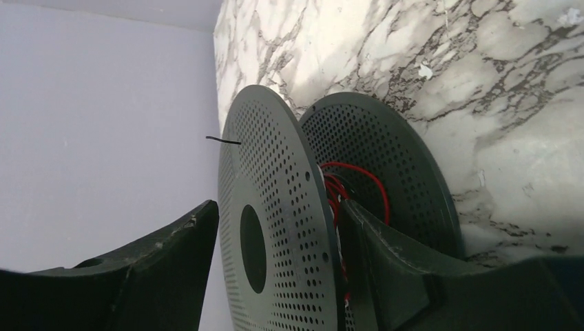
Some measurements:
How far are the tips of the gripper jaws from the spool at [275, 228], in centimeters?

1.2 cm.

